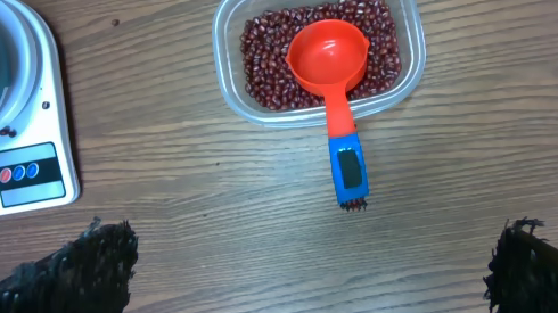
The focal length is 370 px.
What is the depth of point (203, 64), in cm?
36.3
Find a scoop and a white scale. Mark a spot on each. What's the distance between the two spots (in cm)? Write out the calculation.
Scoop: at (329, 44), depth ~ 32.0 cm
White scale: at (16, 169), depth ~ 35.5 cm
Gap across the image ~ 32.3 cm
Depth gap = 35.5 - 32.0 = 3.5 cm
Total distance = sqrt(gap across the image**2 + depth gap**2) = sqrt(32.3**2 + 3.5**2) = 32.5 cm
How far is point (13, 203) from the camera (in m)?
0.358
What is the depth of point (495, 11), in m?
0.339
